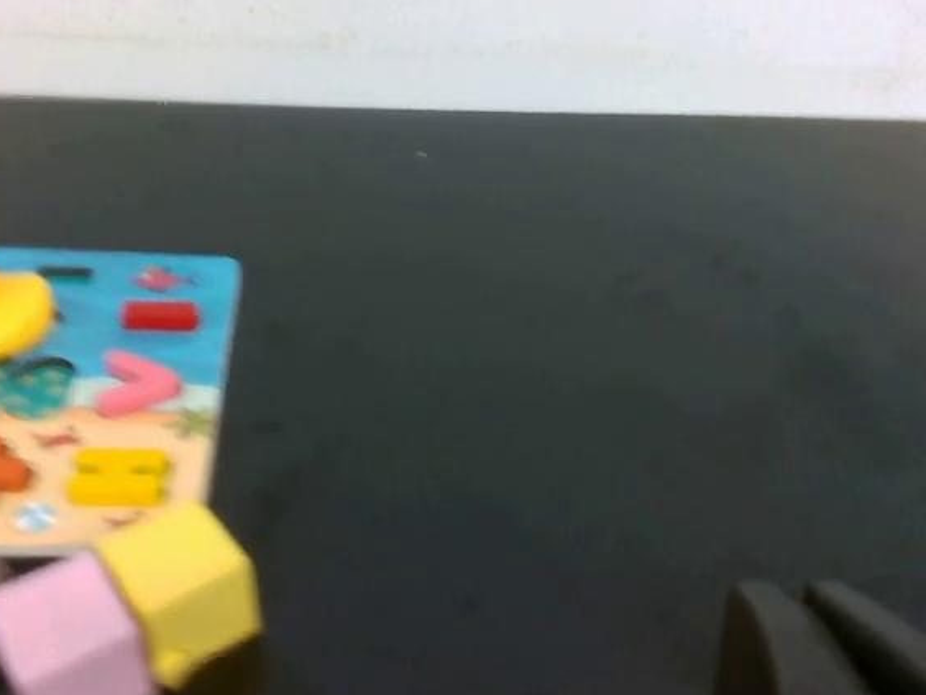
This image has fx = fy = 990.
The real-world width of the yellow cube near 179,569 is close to 4 cm.
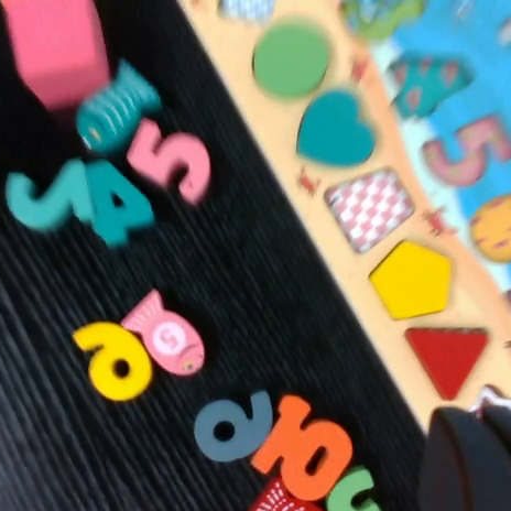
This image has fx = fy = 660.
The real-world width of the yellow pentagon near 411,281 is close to 4 cm.
